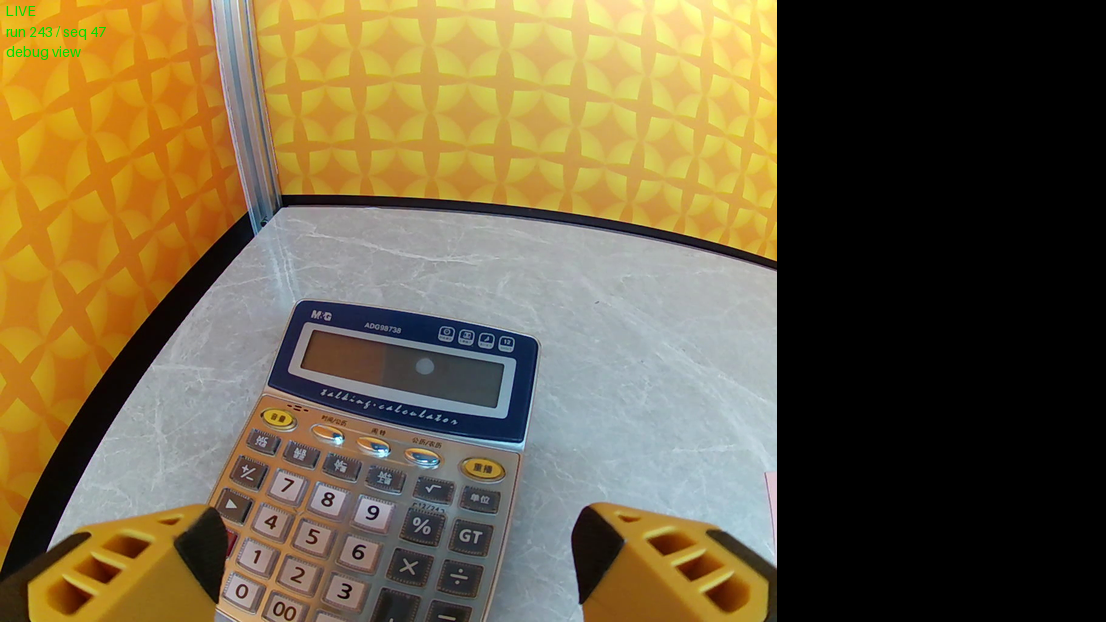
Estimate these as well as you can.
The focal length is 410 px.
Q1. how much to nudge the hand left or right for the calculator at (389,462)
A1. right by 0.9 cm

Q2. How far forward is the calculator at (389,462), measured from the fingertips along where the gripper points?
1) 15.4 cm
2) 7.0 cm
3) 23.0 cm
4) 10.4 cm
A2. 2)

